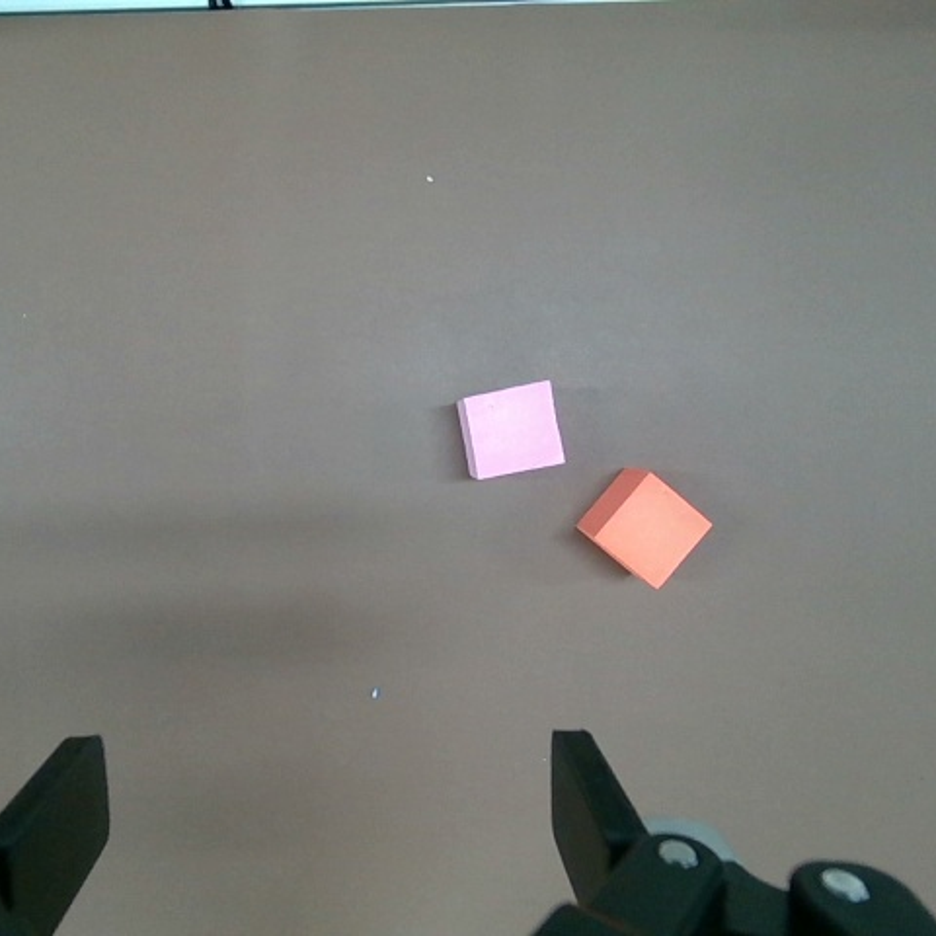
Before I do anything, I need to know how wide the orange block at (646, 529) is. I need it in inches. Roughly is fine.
Probably around 3 inches.
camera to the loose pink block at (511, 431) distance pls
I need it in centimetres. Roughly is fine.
That's 54 centimetres.
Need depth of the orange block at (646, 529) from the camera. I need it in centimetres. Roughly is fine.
Estimated at 54 centimetres.
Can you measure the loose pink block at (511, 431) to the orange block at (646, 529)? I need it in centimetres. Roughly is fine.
Straight line: 12 centimetres.
